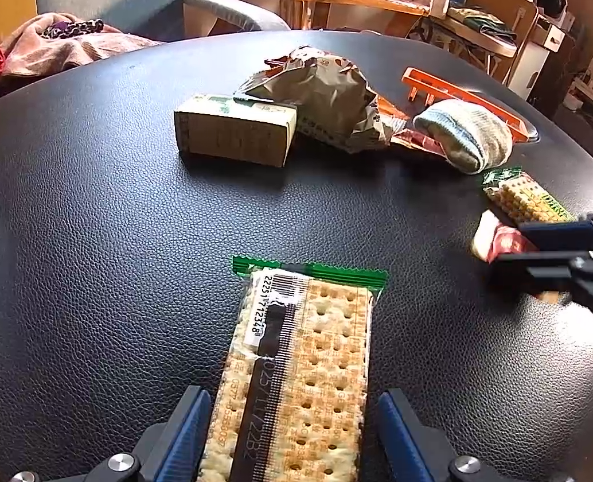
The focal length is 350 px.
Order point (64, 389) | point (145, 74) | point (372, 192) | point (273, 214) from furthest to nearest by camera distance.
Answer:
point (145, 74), point (372, 192), point (273, 214), point (64, 389)

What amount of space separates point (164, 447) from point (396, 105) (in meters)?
0.323

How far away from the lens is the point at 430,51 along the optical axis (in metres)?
0.516

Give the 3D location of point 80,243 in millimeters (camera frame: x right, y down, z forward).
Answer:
(-110, -3, 157)

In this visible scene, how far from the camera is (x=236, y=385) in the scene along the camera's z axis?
0.333ft

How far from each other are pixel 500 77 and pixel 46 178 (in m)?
2.053

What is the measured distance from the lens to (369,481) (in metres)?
0.102

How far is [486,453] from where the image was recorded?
4.38 inches

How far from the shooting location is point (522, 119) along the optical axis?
1.301 ft

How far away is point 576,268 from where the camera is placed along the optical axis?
113mm

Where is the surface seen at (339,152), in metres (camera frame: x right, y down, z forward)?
(0.029, -0.061, 0.234)

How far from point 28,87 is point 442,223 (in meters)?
0.446

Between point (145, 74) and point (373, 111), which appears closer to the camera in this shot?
point (373, 111)

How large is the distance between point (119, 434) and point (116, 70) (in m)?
0.356

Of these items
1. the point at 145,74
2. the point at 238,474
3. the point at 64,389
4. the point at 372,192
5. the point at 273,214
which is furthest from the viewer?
the point at 145,74

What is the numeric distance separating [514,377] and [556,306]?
0.230ft

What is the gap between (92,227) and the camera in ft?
0.542

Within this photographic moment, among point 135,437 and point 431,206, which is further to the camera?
point 431,206

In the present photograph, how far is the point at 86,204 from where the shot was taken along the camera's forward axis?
0.577 feet

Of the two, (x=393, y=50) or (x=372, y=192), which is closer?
(x=372, y=192)

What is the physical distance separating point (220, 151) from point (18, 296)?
0.469 ft

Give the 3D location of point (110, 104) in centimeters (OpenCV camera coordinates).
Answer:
(-15.7, -12.4, 25.8)

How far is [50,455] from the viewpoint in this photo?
89 mm
